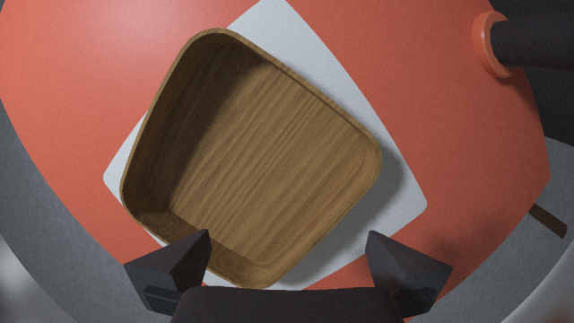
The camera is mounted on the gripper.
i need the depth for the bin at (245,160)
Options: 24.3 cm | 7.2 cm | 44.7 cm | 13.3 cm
24.3 cm
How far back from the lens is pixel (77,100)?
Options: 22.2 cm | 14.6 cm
22.2 cm
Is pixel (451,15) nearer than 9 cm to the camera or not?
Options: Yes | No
No
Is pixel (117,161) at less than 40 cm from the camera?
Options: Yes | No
Yes
